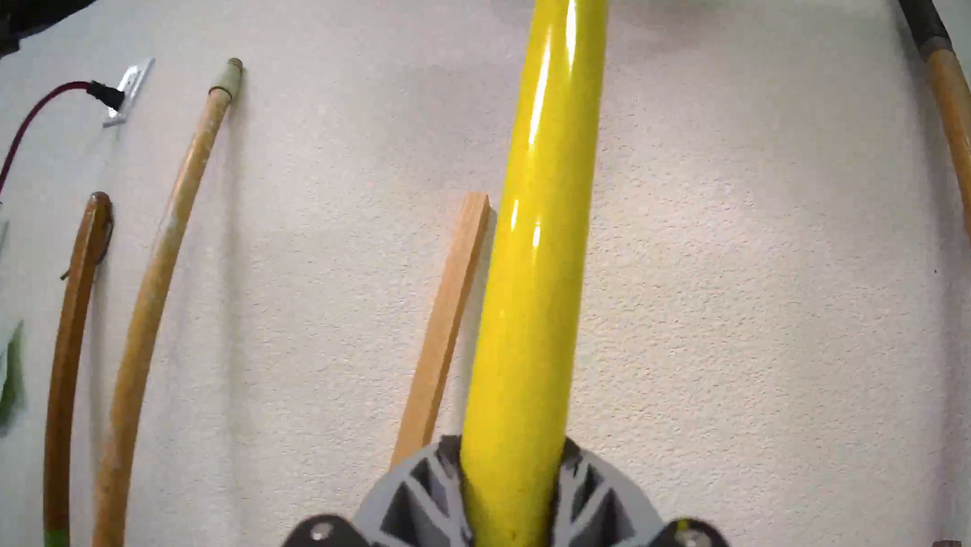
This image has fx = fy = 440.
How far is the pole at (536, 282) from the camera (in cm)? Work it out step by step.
Real size: about 2.5 cm
Opposite edges: (488, 276), (582, 288)
Size in the image = sqrt((582 - 488)^2 + (288 - 276)^2) = 95 px
Depth = focal length * real size / size in the image = 440 * 2.5 / 95 = 11.6 cm
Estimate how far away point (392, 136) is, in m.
0.431
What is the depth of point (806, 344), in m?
0.317
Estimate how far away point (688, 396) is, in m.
0.327
